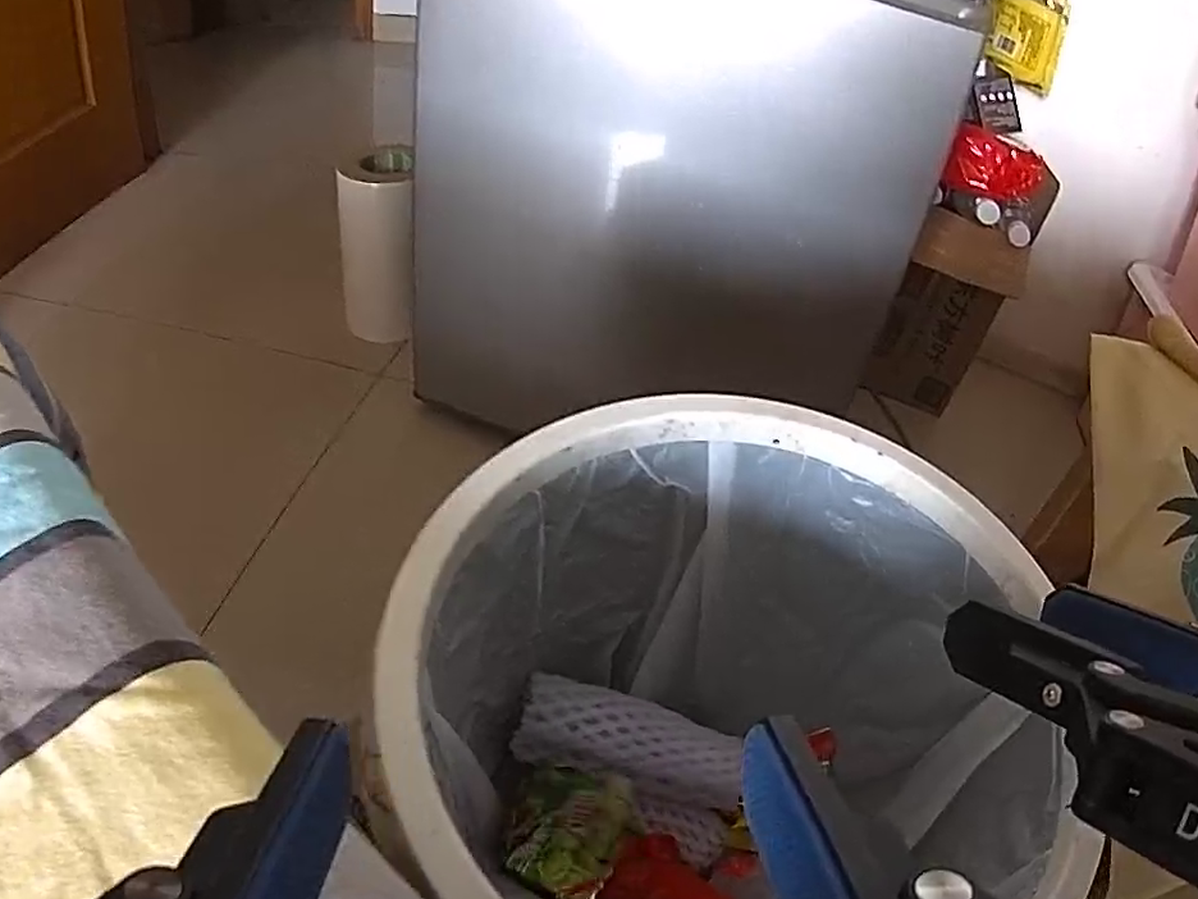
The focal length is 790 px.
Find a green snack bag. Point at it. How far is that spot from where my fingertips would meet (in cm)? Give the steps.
Where the fingertips would meet: pixel (540, 733), depth ≈ 13.1 cm
Green snack bag: pixel (565, 830), depth ≈ 31.4 cm
Forward = object depth − fingertip depth = 31.4 − 13.1 = 18.3 cm
Right of the fingertips ≈ 1.0 cm
Down from the fingertips ≈ 9.2 cm
Total distance = √(forward² + right² + down²) = √(18.3² + 1.0² + 9.2²) = 20.5 cm
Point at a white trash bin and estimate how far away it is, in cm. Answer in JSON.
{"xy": [721, 557], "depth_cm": 33.0}
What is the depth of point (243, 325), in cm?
107.2
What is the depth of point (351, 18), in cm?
239.3
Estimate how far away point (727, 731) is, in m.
0.373
